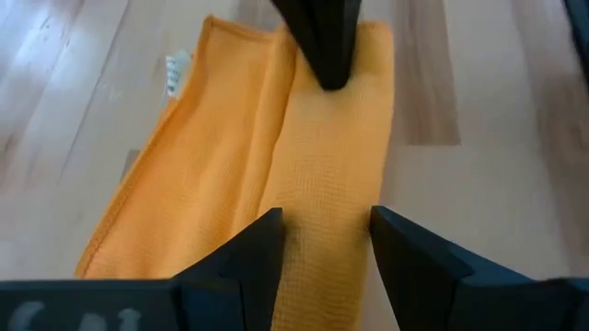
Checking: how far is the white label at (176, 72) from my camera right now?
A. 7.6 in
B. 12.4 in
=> A
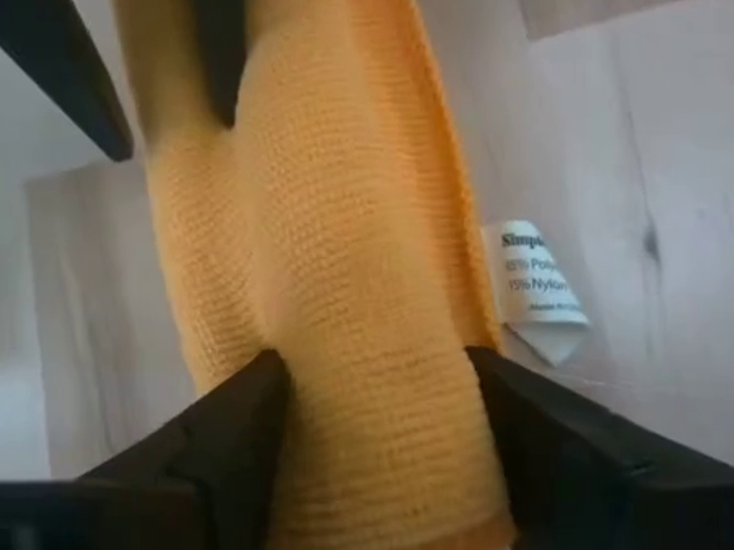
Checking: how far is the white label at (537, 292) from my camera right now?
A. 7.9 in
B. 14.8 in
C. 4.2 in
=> C
